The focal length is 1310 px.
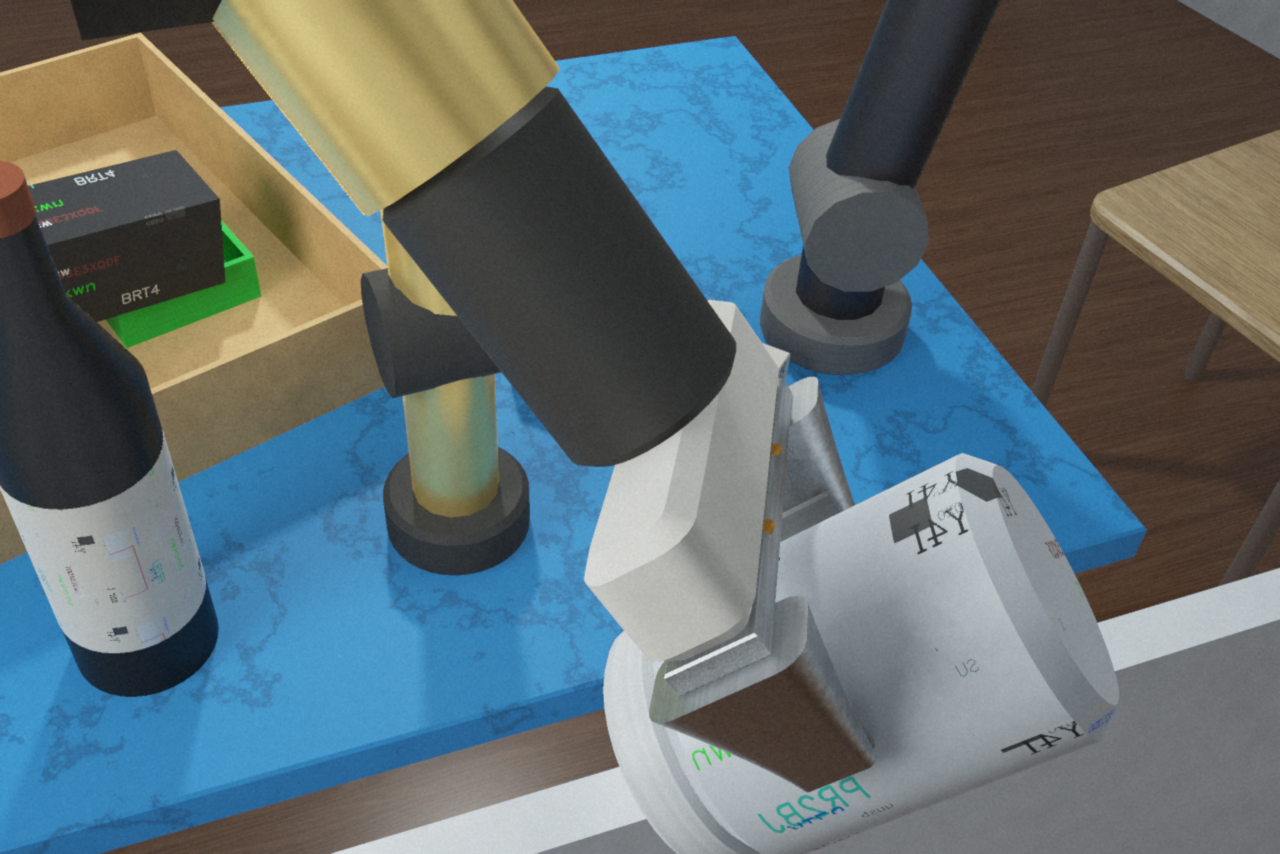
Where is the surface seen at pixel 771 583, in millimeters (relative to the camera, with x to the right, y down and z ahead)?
(27, 32, 270)

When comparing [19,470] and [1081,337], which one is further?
[1081,337]

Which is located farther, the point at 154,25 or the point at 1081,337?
the point at 1081,337

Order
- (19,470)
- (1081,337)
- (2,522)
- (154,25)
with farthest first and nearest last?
(1081,337), (2,522), (19,470), (154,25)

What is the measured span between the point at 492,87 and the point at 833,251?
61.6cm

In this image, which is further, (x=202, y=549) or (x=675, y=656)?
(x=202, y=549)

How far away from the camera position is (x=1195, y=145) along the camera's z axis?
2.677m

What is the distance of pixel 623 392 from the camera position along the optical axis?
0.267m

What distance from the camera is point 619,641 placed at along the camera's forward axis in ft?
1.093

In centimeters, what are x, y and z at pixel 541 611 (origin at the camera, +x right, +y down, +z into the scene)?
(-5.7, 10.6, 75.2)

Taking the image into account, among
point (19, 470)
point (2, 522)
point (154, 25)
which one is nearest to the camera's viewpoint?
point (154, 25)

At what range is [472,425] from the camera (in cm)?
70.9

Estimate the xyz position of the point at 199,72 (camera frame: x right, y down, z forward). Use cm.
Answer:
(-90.7, -73.0, 269.0)

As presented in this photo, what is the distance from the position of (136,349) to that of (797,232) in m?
0.497

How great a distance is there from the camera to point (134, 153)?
105.6 centimetres

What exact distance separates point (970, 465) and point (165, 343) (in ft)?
2.369

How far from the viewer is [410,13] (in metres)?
0.239

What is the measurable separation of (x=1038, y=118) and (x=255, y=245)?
213.4cm

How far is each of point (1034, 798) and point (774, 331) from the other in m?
0.452

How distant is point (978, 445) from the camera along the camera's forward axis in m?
0.867

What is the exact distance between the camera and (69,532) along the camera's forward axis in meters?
0.604

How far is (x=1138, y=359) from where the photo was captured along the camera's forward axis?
2.184 metres

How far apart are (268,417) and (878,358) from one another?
40.9 cm
